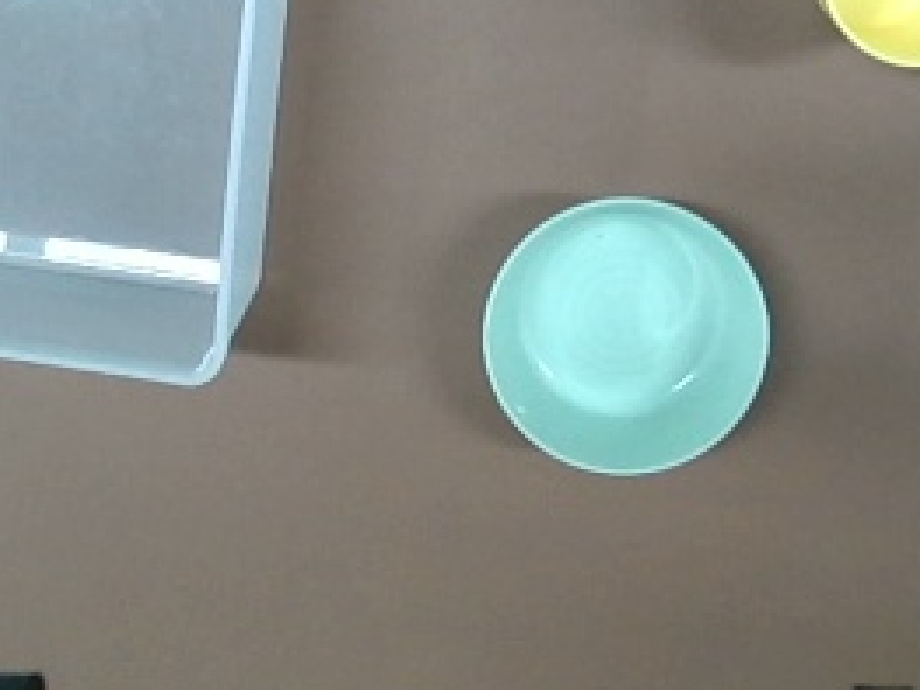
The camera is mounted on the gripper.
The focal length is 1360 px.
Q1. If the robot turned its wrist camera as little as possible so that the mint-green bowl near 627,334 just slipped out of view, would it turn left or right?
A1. left

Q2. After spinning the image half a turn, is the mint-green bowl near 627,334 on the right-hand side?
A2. no

